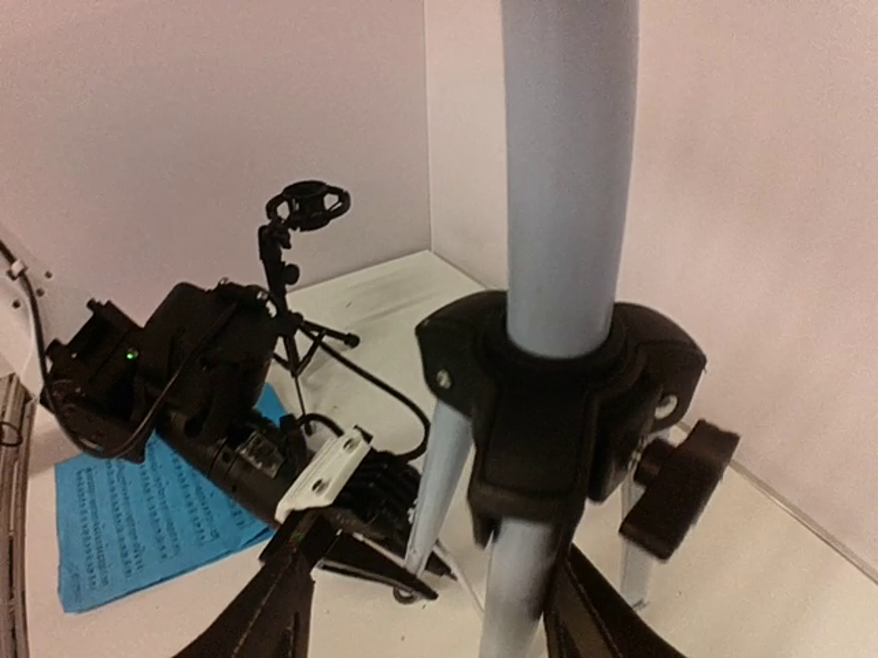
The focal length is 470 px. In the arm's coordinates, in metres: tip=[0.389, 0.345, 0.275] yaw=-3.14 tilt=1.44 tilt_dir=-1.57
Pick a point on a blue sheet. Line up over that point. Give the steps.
Blue sheet: pixel (144, 524)
Going straight down, the gripper lands: below the picture
Offset right in the picture ≈ -0.282 m
Offset up in the picture ≈ 0.163 m
Picture right, in the arm's axes = (cos(yaw), sin(yaw)) = (cos(-3.14), sin(-3.14)) = (-1.000, -0.002)
Picture up, in the arm's axes = (-sin(yaw), cos(yaw)) = (0.002, -1.000)
Move = offset right · picture right + offset up · picture up = -0.282 · (-1.000, -0.002) + 0.163 · (0.002, -1.000) = (0.282, -0.162) m
New position = tip + move = (0.389, 0.345) + (0.282, -0.162) = (0.671, 0.183) m
Distance to move = √(0.282² + (-0.162)²) = 0.325 m
Lined up before moving (within 0.02 m)? 0.325 ≥ 0.02, so no
